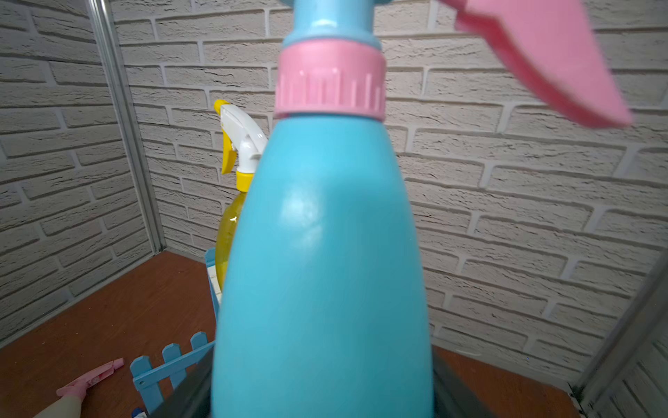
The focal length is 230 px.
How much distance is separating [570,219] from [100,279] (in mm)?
1166

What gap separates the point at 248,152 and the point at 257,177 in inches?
5.63

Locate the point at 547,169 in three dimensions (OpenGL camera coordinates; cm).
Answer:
(38.1, 5.7, -39.5)

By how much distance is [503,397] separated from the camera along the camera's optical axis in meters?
0.059

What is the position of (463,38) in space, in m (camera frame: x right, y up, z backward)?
(0.226, 0.247, -0.372)

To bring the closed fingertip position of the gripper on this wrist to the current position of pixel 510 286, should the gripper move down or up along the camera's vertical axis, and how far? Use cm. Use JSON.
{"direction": "down", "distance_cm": 10.6}

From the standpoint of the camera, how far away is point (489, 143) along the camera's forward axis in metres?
0.411

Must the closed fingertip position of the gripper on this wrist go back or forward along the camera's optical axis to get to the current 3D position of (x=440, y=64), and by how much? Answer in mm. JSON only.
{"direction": "forward", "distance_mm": 301}

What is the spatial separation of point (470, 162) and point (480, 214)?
10.0cm

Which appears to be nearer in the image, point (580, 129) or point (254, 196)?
point (254, 196)

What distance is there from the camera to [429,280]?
1.775 feet

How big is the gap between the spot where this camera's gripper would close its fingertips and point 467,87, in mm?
452

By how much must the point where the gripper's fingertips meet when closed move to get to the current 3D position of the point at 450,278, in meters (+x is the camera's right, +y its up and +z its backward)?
(0.285, -0.100, -0.425)

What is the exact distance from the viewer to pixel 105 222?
697 millimetres

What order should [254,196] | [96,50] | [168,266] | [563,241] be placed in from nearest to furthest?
1. [254,196]
2. [563,241]
3. [96,50]
4. [168,266]

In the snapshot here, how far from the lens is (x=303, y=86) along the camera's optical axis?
64 mm

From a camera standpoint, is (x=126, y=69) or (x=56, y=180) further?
(x=126, y=69)

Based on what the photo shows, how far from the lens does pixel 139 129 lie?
0.708 m

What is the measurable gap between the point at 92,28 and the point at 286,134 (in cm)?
87.0

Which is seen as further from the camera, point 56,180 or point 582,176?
point 56,180

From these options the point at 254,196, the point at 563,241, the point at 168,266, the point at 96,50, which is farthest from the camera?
the point at 168,266

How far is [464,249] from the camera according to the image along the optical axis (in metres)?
0.489

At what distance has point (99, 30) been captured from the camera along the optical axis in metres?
0.592

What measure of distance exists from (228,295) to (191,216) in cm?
80.6

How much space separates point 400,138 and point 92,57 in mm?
794

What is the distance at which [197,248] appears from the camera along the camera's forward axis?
2.656ft

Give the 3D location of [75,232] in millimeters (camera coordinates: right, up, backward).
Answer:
(-670, -69, -636)
